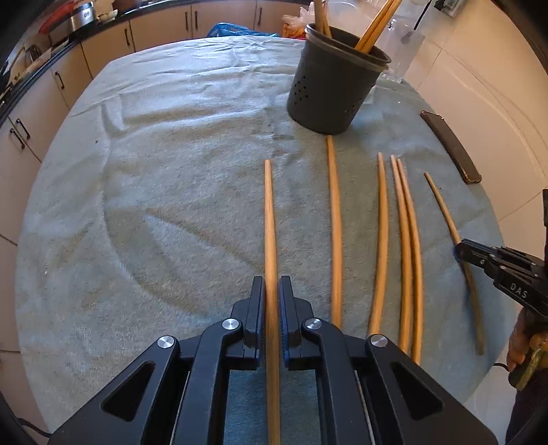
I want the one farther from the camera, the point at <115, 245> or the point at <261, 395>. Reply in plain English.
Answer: I think the point at <115, 245>.
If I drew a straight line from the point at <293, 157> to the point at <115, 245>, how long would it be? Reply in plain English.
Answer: approx 0.164m
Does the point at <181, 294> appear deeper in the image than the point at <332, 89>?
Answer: nope
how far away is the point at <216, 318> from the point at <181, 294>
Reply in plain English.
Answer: Roughly 0.027m.
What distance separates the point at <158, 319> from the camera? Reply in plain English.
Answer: About 0.112m from the camera.
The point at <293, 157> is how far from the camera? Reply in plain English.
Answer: 0.179m or so.
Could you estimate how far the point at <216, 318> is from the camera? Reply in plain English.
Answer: Maybe 0.120m.
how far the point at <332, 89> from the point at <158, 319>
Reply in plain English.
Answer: Around 0.222m, point to point.
